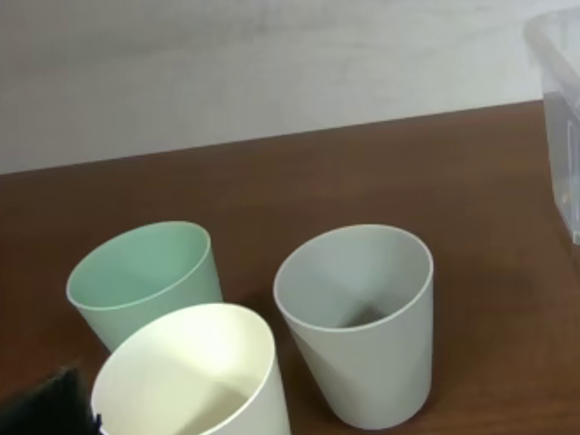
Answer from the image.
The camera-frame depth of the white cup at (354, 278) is 31.0 cm.
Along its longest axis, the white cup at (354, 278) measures 10.1 cm.
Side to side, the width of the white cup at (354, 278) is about 6.4 cm.
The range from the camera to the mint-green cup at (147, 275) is 34.5 cm.
